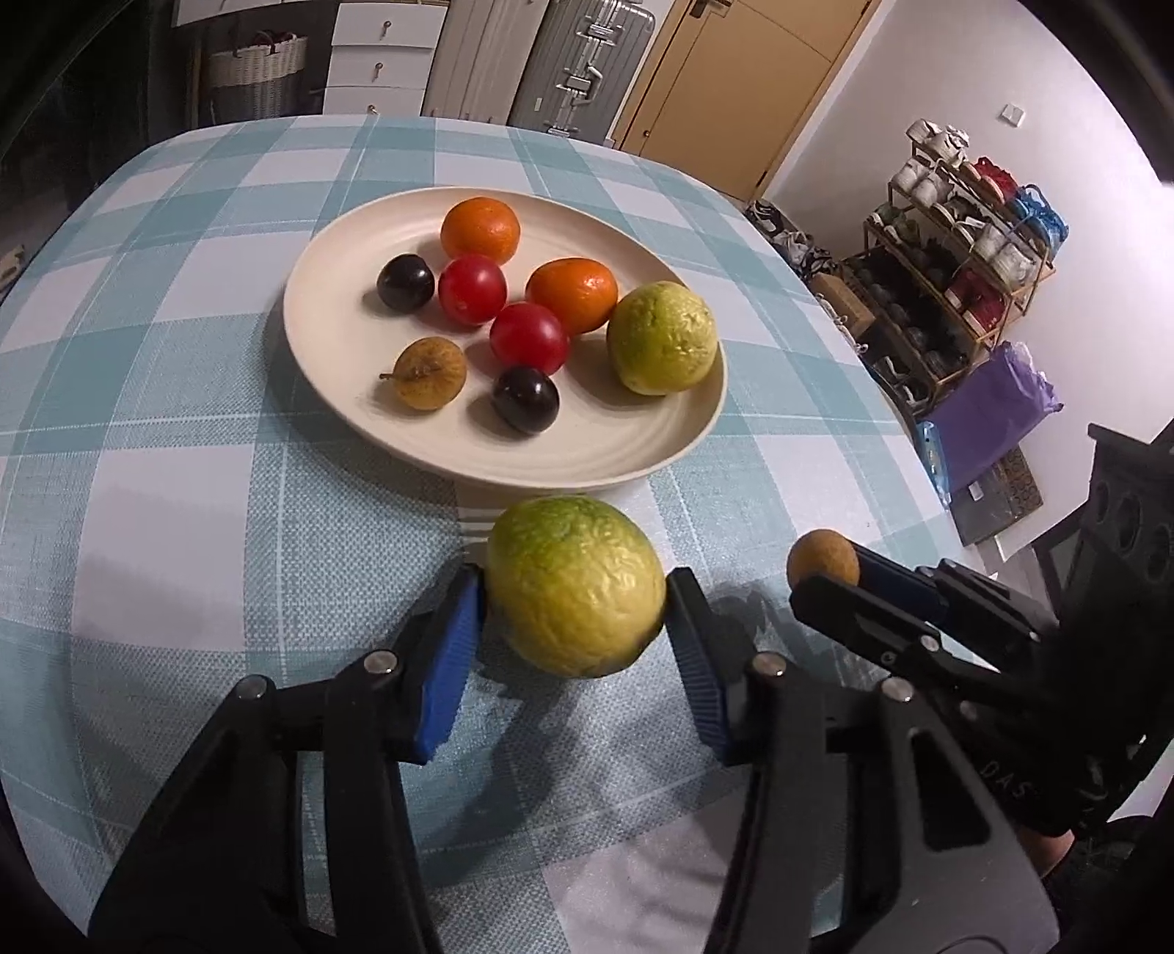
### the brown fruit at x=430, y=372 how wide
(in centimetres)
3.0 centimeters

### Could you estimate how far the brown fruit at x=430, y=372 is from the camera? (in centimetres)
16.7 centimeters

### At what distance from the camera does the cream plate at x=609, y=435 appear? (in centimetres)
20.9 centimeters

